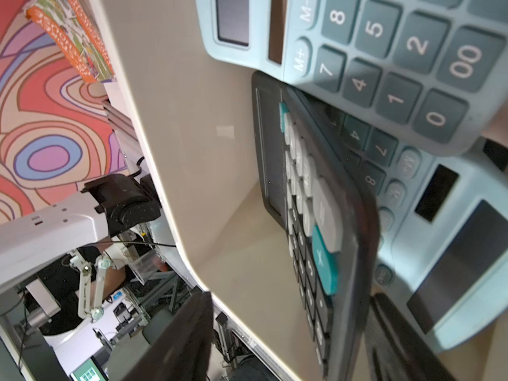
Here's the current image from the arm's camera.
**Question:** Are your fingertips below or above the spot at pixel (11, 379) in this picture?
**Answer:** In the picture, the fingertips are above the spot at pixel (11, 379).

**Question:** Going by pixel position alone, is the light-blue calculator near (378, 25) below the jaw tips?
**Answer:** Nope.

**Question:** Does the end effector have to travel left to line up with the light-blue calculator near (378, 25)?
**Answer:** nope

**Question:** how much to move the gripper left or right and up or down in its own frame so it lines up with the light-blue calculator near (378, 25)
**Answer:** You'd move 3.3cm to the right and 8.5cm up.

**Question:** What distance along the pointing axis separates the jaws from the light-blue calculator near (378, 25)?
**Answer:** 5.4cm in the pointing direction.

